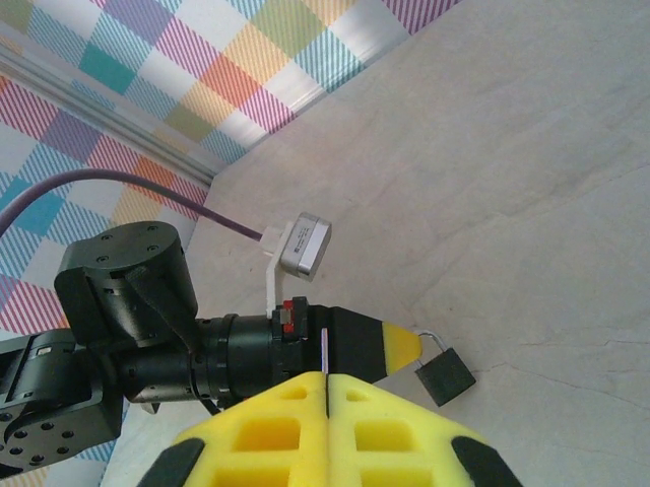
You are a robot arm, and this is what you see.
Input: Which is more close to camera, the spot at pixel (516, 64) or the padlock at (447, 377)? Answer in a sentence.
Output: Depth-wise, of the spot at pixel (516, 64) and the padlock at (447, 377), the nearer is the padlock at (447, 377).
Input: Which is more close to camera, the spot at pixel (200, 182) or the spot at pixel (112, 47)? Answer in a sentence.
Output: Depth-wise, of the spot at pixel (200, 182) and the spot at pixel (112, 47), the nearer is the spot at pixel (112, 47).
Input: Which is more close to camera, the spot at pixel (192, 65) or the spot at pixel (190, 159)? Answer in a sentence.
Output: Depth-wise, of the spot at pixel (192, 65) and the spot at pixel (190, 159), the nearer is the spot at pixel (192, 65).
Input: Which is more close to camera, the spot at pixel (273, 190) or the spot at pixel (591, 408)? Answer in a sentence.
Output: Depth-wise, of the spot at pixel (273, 190) and the spot at pixel (591, 408), the nearer is the spot at pixel (591, 408).
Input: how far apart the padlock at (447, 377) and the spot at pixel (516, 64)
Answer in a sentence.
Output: Measured point to point, the padlock at (447, 377) and the spot at pixel (516, 64) are 12.0 inches apart.
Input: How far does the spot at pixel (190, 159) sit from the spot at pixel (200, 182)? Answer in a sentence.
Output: The distance of the spot at pixel (200, 182) from the spot at pixel (190, 159) is about 2.4 inches.
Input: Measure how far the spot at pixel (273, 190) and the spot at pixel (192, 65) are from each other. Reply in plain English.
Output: Straight-line distance, the spot at pixel (273, 190) to the spot at pixel (192, 65): 10.9 inches.
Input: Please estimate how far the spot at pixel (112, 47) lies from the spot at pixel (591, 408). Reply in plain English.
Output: Straight-line distance, the spot at pixel (112, 47) to the spot at pixel (591, 408): 33.3 inches.
